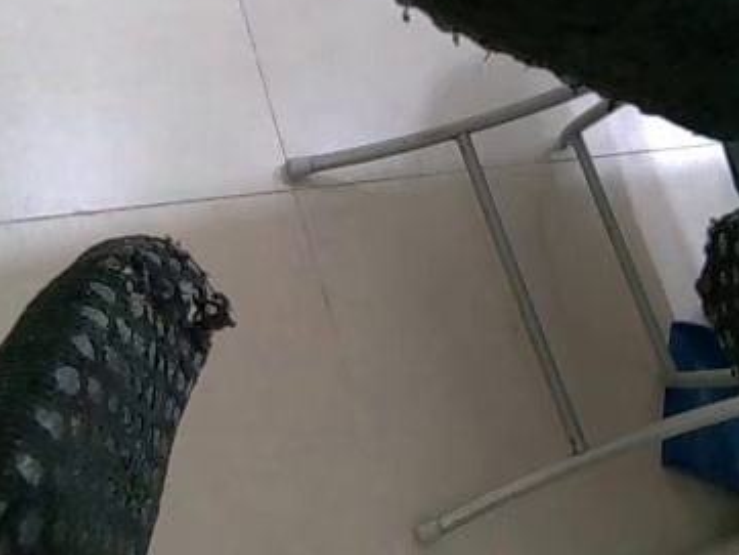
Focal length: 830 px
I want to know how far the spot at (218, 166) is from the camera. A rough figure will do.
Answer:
977 mm
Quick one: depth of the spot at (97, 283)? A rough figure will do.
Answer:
81 mm
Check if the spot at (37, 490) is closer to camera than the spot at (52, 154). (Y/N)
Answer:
Y
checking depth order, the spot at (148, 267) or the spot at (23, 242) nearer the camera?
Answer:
the spot at (148, 267)
